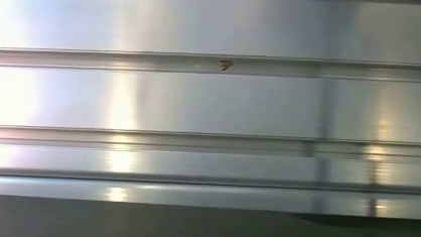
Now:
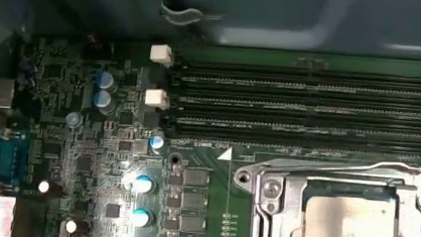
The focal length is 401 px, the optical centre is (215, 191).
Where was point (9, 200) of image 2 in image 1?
out of view
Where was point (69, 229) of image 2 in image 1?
out of view
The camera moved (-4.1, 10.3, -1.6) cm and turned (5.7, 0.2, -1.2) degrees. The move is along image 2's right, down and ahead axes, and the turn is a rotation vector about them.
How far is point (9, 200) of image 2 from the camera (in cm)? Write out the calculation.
In image 1: out of view, so can't triangulate
Depth by eye ≈ 15.8 cm
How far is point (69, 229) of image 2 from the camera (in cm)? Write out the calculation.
In image 1: out of view, so can't triangulate
Depth by eye ≈ 17.4 cm
